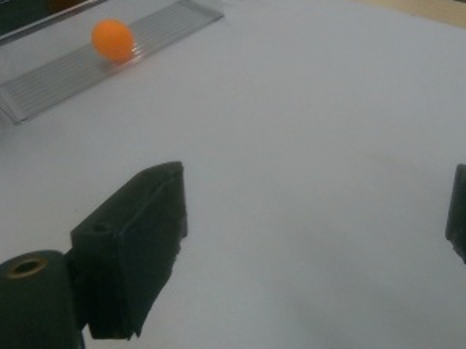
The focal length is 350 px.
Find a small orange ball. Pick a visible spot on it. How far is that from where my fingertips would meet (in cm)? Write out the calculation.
Where the fingertips would meet: pixel (311, 177), depth ≈ 11.2 cm
Small orange ball: pixel (111, 32), depth ≈ 34.3 cm
Forward = object depth - fingertip depth = 34.3 - 11.2 = 23.1 cm
Right of the fingertips ≈ -18.1 cm
Down from the fingertips ≈ -12.9 cm
Total distance = √(forward² + right² + down²) = √(23.1² + (-18.1)² + (-12.9)²) = 32.1 cm
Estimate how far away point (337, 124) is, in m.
0.272
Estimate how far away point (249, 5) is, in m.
0.440
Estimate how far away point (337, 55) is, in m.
0.339
